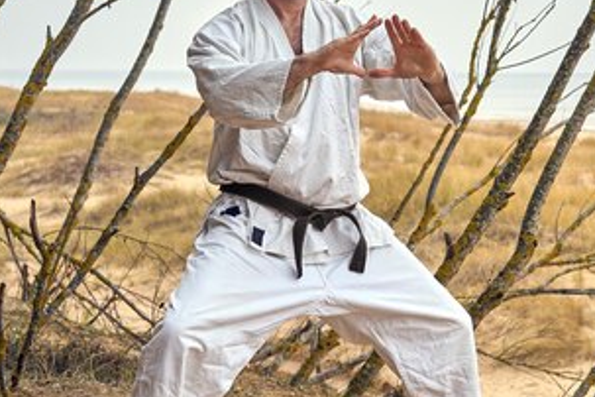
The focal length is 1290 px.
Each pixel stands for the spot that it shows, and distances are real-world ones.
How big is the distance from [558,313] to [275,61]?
8.11 m

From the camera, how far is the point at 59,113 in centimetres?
3011

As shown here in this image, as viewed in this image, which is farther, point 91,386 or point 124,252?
point 124,252

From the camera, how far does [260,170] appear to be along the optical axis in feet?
11.0

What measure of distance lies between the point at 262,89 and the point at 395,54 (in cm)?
42

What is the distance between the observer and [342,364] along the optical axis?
580cm

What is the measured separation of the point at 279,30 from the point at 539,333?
7.32 meters

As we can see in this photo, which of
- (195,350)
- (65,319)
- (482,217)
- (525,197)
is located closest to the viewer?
(195,350)

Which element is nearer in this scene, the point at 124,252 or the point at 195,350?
the point at 195,350

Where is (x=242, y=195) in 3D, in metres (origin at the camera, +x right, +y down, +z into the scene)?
(-0.14, -0.01, 3.40)

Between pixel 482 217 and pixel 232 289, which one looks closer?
pixel 232 289

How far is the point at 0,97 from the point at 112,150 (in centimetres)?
1893

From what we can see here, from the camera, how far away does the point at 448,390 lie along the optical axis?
346cm

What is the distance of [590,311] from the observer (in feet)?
37.3

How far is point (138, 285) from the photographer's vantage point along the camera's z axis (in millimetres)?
12755

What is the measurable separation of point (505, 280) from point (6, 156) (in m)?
1.62

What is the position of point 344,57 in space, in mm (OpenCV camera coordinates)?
(110, -328, 3022)

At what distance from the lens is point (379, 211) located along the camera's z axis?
15016 mm

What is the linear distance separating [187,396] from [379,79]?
1.01 meters

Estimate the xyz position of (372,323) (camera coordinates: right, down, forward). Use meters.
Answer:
(0.20, 0.33, 3.41)

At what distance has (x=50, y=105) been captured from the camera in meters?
33.9

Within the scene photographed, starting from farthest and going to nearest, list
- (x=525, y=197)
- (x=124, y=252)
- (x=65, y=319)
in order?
(x=525, y=197), (x=124, y=252), (x=65, y=319)

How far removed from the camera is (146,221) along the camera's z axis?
15229mm
